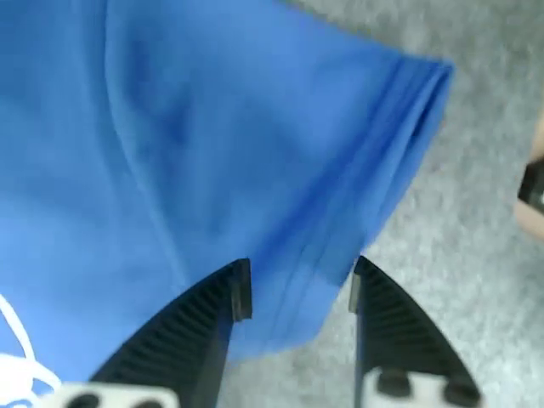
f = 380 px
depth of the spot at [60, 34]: 113mm
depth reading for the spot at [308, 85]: 118mm
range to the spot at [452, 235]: 149mm
